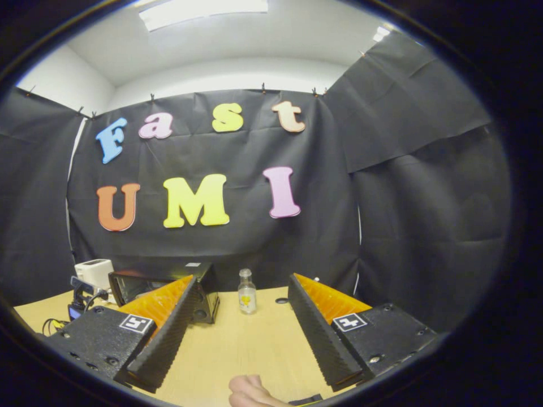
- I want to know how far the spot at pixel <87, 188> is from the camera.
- ~71.7 centimeters.
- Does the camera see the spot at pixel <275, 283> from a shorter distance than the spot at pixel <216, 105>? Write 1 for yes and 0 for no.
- 1
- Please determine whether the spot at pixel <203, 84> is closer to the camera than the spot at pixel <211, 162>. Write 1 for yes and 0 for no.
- 0
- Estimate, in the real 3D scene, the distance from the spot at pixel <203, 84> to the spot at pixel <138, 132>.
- ~74.7 centimeters.
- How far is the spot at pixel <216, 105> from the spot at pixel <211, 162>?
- ~50.4 centimeters.
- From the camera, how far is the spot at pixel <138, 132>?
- ~87.1 centimeters.
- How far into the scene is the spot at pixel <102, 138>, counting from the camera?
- ~78.4 centimeters.
